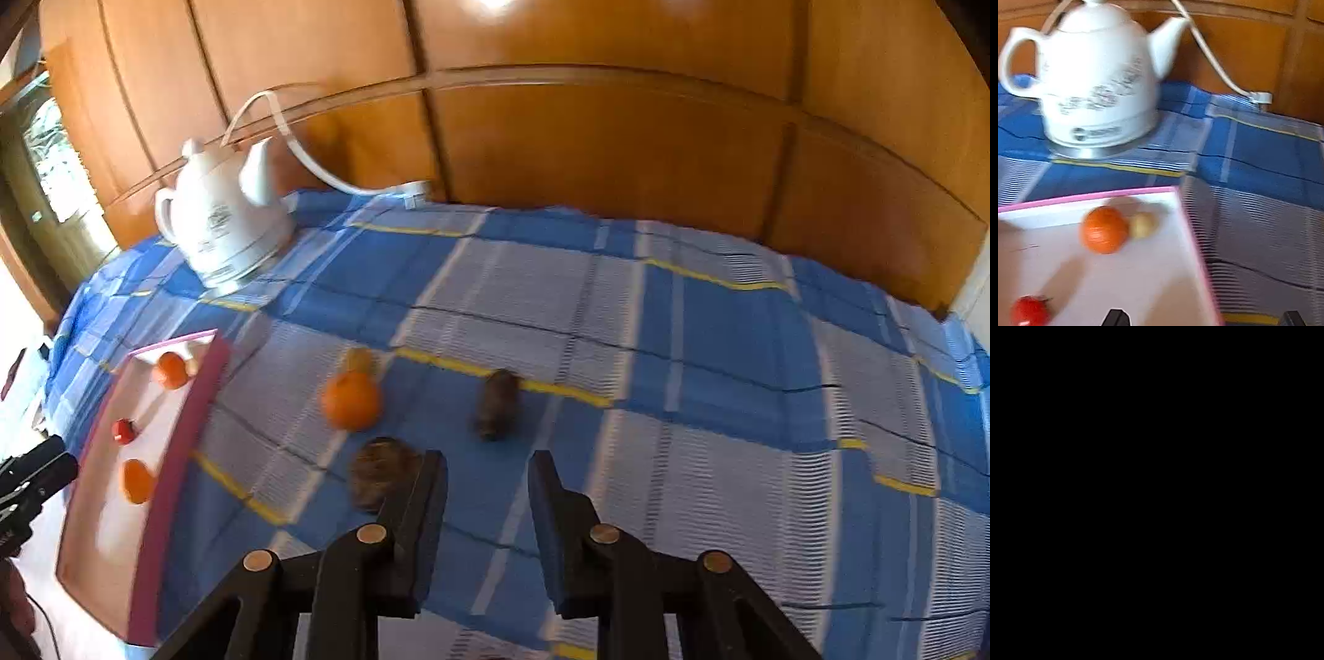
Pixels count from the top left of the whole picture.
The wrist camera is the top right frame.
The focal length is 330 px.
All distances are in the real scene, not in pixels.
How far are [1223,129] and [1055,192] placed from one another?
9.16 inches

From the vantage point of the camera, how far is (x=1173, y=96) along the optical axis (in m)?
0.521

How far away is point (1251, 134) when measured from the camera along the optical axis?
43.2 cm

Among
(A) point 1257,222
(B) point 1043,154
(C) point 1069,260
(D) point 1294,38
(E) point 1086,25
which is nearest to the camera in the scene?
(C) point 1069,260

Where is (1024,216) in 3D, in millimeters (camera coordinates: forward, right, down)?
(281, -127, 44)

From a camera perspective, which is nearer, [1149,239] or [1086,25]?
[1149,239]

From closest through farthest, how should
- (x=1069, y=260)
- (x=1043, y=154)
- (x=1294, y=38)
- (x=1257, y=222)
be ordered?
(x=1069, y=260), (x=1257, y=222), (x=1043, y=154), (x=1294, y=38)

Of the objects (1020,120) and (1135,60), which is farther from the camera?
(1020,120)

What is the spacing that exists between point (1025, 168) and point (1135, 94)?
155mm

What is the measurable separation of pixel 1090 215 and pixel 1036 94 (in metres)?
0.210

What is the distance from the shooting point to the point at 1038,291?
0.232m

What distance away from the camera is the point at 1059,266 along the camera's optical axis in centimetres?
25.3

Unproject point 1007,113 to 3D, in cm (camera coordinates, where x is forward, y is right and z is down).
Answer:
(46.6, -23.7, -8.6)

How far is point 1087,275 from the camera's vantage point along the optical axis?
0.805ft

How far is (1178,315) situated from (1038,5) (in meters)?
0.547

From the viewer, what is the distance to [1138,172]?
0.355 metres

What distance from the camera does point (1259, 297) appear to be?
0.219m

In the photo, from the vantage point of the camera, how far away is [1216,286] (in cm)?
23.2

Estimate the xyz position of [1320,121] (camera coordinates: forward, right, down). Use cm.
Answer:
(50.8, 26.6, -8.1)

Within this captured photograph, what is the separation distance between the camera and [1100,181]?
1.139 feet

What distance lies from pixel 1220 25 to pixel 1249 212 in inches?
12.18

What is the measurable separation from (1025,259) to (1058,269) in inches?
1.40

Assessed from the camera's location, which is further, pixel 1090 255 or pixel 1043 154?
pixel 1043 154
